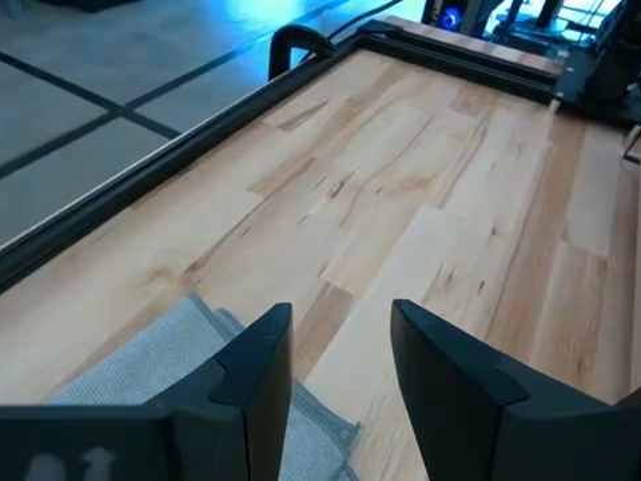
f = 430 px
farther from camera (the surface at 496,210 vs the little open @ 329,354): The surface at 496,210.
farther from camera (the surface at 321,199 vs the surface at 155,22): The surface at 155,22.
farther from camera (the surface at 168,19 vs the surface at 100,336): The surface at 168,19.
farther from camera (the surface at 246,52 vs the surface at 584,86): The surface at 246,52.
